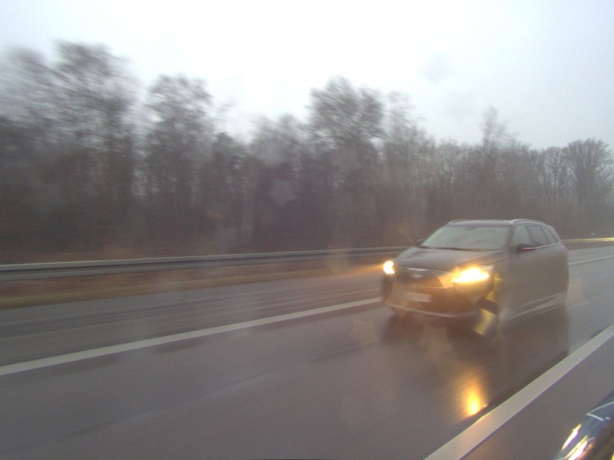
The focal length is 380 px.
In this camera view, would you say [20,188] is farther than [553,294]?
Yes

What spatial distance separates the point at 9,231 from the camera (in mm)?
31845

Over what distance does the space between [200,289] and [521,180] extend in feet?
150

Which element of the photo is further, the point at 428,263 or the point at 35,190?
the point at 35,190

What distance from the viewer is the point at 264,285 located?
389 inches

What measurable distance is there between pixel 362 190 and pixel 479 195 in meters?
15.6

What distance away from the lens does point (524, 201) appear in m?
43.0

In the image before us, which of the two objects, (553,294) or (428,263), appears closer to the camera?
(428,263)

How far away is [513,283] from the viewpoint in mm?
5726

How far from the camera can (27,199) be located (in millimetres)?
32487

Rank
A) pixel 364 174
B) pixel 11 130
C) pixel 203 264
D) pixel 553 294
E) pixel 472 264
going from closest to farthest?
pixel 472 264, pixel 553 294, pixel 203 264, pixel 11 130, pixel 364 174

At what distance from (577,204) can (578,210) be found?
1741 millimetres

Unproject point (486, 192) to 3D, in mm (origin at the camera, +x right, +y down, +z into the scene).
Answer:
(21475, -4360, 46622)

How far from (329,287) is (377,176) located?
41615mm

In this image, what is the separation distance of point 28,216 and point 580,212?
58.3m

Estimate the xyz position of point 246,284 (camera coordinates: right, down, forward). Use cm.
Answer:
(-162, 140, 1013)

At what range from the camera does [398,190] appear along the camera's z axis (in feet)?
158

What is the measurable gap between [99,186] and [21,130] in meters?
11.5

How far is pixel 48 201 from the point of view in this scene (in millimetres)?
31087

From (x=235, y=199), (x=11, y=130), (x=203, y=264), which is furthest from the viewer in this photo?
(x=235, y=199)

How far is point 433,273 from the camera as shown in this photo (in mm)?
6073

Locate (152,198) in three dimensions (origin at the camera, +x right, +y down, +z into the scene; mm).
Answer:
(-22572, -4441, 54723)

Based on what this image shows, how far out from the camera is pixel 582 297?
8.36 meters
